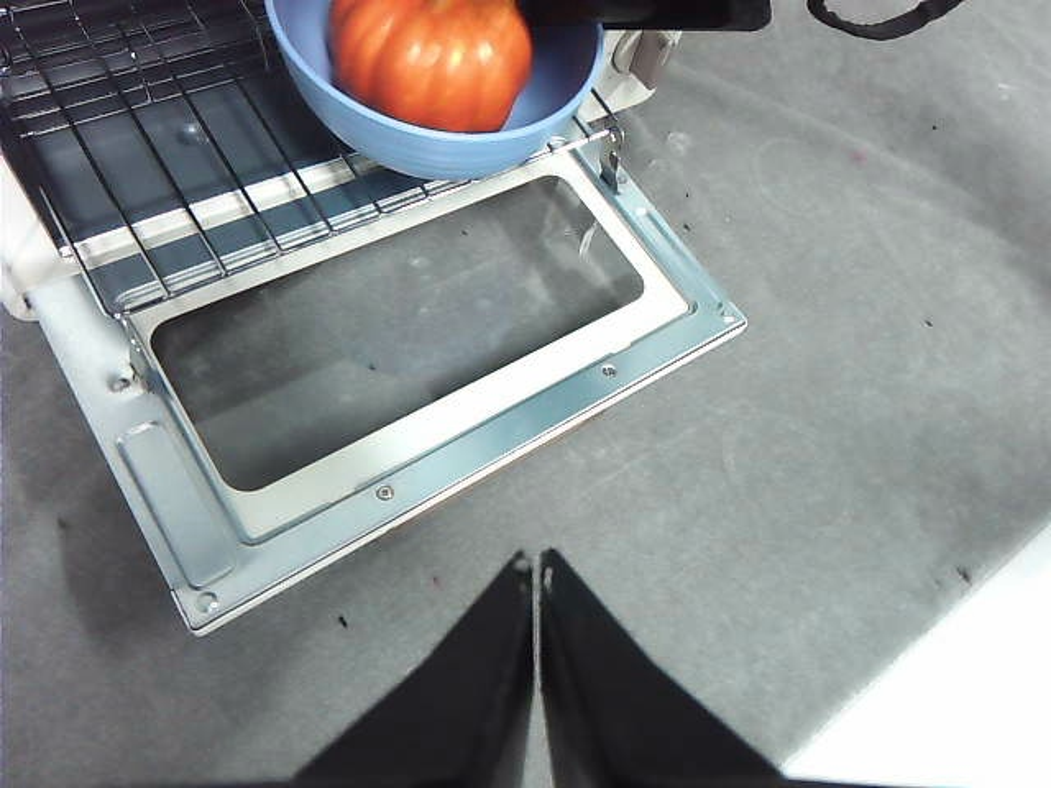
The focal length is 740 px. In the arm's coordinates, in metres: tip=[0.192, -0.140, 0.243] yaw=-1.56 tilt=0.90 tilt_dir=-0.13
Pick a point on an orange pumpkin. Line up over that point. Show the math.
Orange pumpkin: at (439, 64)
Where the gripper would land: (445, 734)
Error right in the picture ≈ -0.027 m
Error up in the picture ≈ 0.215 m
Picture right, in the arm's axes = (cos(yaw), sin(yaw)) = (cos(-1.56), sin(-1.56)) = (0.011, -1.000)
Picture up, in the arm's axes = (-sin(yaw), cos(yaw)) = (1.000, 0.011)
Move = error right × picture right + error up × picture up = -0.027 × (0.011, -1.000) + 0.215 × (1.000, 0.011) = (0.215, 0.029) m
Target = tip + move = (0.192, -0.140) + (0.215, 0.029) = (0.407, -0.111) m
Distance to move = √(0.215² + 0.029²) = 0.217 m
Lined up to begin with (within 0.02 m)? 0.217 ≥ 0.02, so no
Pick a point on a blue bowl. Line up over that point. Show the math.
Blue bowl: at (567, 53)
Where the gripper would land: (445, 734)
Error right in the picture ≈ 0.028 m
Error up in the picture ≈ 0.258 m
Picture right, in the arm's axes = (cos(yaw), sin(yaw)) = (cos(-1.56), sin(-1.56)) = (0.011, -1.000)
Picture up, in the arm's axes = (-sin(yaw), cos(yaw)) = (1.000, 0.011)
Move = error right × picture right + error up × picture up = 0.028 × (0.011, -1.000) + 0.258 × (1.000, 0.011) = (0.258, -0.025) m
Target = tip + move = (0.192, -0.140) + (0.258, -0.025) = (0.450, -0.165) m
Distance to move = √(0.258² + (-0.025)²) = 0.259 m
Lined up to begin with (within 0.02 m)? 0.259 ≥ 0.02, so no
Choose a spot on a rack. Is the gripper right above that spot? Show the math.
Rack: at (166, 148)
Where the gripper would land: (445, 734)
Error right in the picture ≈ -0.145 m
Error up in the picture ≈ 0.233 m
Picture right, in the arm's axes = (cos(yaw), sin(yaw)) = (cos(-1.56), sin(-1.56)) = (0.011, -1.000)
Picture up, in the arm's axes = (-sin(yaw), cos(yaw)) = (1.000, 0.011)
Move = error right × picture right + error up × picture up = -0.145 × (0.011, -1.000) + 0.233 × (1.000, 0.011) = (0.231, 0.148) m
Target = tip + move = (0.192, -0.140) + (0.231, 0.148) = (0.423, 0.008) m
Distance to move = √(0.231² + 0.148²) = 0.274 m
Lined up (within 0.02 m)? 0.274 ≥ 0.02, so no
